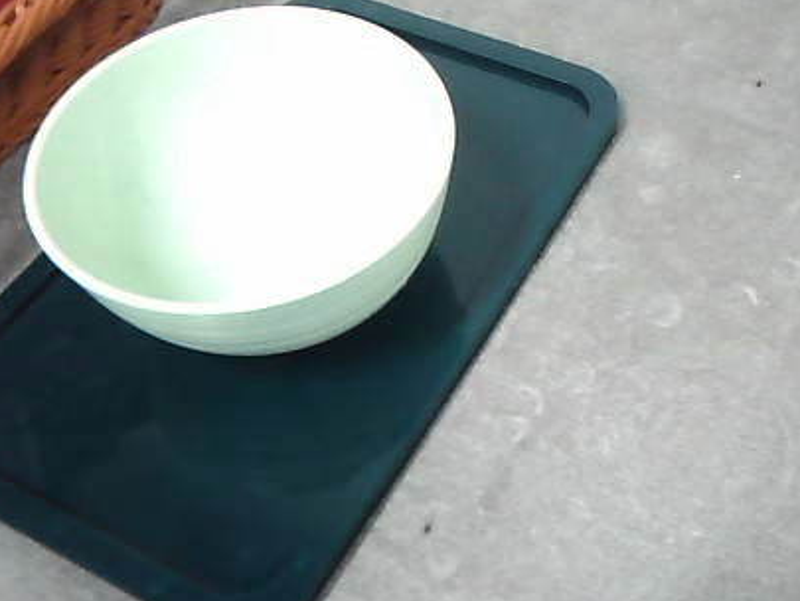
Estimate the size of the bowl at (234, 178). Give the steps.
Physical span: about 12.4 cm
Edges: (24, 179), (447, 179)
Apparent span = 447 - 24 = 423 px
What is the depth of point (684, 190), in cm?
34.5
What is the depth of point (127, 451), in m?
0.292
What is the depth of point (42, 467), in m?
0.290
